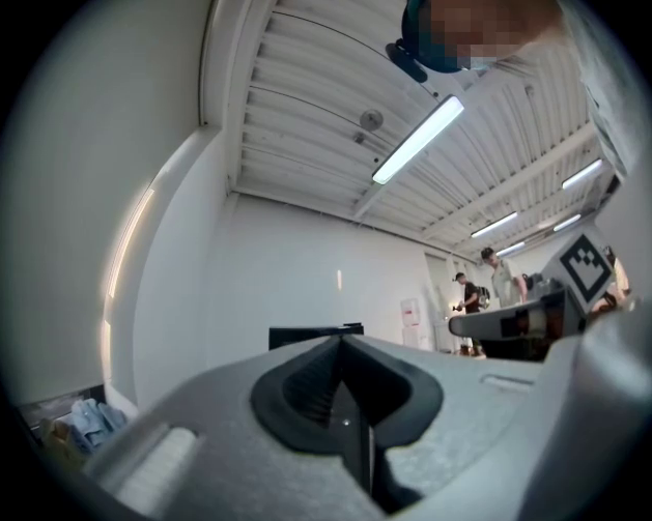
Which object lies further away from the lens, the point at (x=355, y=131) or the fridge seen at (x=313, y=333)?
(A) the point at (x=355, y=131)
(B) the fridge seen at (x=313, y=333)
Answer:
A
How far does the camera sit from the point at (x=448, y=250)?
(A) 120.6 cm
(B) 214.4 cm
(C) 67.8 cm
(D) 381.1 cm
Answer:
D
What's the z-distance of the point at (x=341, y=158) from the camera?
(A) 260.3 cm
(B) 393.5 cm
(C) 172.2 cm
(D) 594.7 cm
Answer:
C
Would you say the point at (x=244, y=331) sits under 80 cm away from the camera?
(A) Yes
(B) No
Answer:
B
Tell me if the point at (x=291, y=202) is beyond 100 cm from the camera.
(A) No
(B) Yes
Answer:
B
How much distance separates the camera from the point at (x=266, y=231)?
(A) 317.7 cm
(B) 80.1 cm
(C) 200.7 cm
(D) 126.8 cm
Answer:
C
